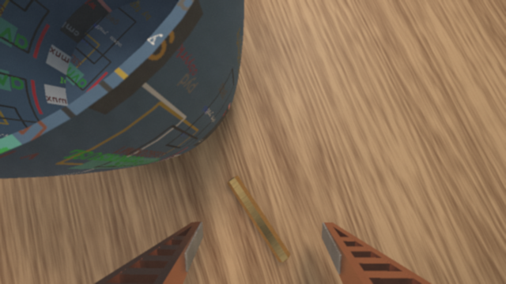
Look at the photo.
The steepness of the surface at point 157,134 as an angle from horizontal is 86 degrees.
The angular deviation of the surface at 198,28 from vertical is 1 degree.
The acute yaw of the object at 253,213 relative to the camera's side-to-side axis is 55 degrees.
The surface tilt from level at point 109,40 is 0 degrees.
